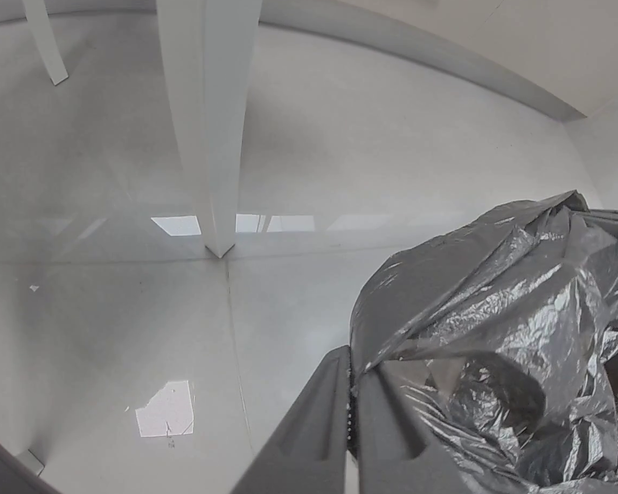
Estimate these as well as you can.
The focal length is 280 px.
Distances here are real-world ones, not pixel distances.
The distance separating the spot at (173, 217) and the spot at (289, 249) is roughly 141 millimetres.
The camera's distance to the spot at (133, 429) comes out to 234 millimetres.
Of the spot at (431, 67) and the spot at (273, 88), the shallower in depth is the spot at (273, 88).
The spot at (396, 36) appears at a camera distance of 496 millimetres.
The spot at (132, 323) lies at a distance from the spot at (431, 67) of about 796 millimetres.
The z-distance from the camera to the spot at (132, 323) is 266 millimetres.
The spot at (173, 217) is at a depth of 310 millimetres.
The range from the camera to the spot at (289, 249) is 339 millimetres.
